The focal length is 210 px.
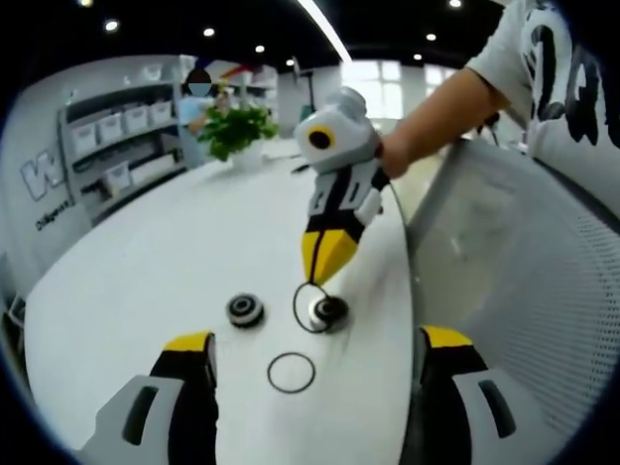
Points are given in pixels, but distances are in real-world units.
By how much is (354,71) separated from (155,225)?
17.684 feet

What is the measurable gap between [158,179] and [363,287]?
288.2 cm

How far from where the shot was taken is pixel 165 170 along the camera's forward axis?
2.06 meters

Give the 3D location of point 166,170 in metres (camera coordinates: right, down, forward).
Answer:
(-1.733, -0.757, 2.035)

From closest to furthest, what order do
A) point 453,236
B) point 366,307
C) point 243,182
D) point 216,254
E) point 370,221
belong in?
point 370,221 < point 366,307 < point 453,236 < point 216,254 < point 243,182

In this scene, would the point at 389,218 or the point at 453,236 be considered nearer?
the point at 453,236

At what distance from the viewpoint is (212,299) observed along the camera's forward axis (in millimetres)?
248

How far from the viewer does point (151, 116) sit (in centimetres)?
149.1

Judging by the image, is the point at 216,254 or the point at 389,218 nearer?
the point at 216,254

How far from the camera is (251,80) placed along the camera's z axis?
3115 millimetres

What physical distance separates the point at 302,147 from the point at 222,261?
0.22 m

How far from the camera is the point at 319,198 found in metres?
0.23

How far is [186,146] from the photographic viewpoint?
193.2 cm

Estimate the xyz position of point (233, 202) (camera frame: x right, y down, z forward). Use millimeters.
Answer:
(-207, -81, 542)

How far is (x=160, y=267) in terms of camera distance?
318 mm

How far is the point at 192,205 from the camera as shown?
575 millimetres

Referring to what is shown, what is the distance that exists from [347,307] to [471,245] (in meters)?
0.17

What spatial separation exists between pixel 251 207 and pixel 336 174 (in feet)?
1.05

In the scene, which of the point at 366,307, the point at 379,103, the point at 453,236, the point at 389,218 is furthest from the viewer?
the point at 379,103

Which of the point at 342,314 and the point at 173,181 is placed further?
the point at 173,181

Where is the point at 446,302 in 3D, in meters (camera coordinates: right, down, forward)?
(0.163, 0.084, 0.204)

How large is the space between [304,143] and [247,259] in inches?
7.81

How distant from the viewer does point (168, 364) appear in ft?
0.20
